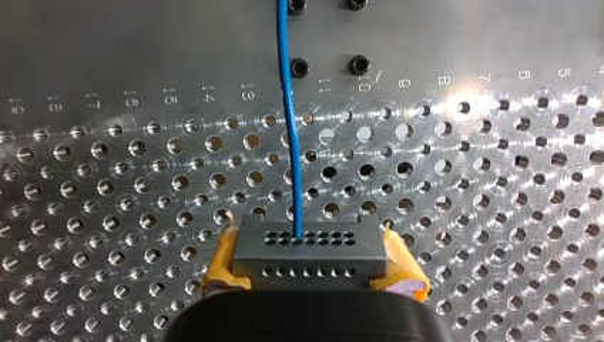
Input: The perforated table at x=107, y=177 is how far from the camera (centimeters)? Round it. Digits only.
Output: 23
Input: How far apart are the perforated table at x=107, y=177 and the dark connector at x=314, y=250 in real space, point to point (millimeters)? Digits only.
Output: 161
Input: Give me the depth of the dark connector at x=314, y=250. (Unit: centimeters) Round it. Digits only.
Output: 11
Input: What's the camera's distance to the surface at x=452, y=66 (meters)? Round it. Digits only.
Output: 0.22
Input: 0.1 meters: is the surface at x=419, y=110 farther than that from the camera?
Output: yep
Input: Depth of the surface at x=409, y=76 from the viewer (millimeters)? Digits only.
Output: 218
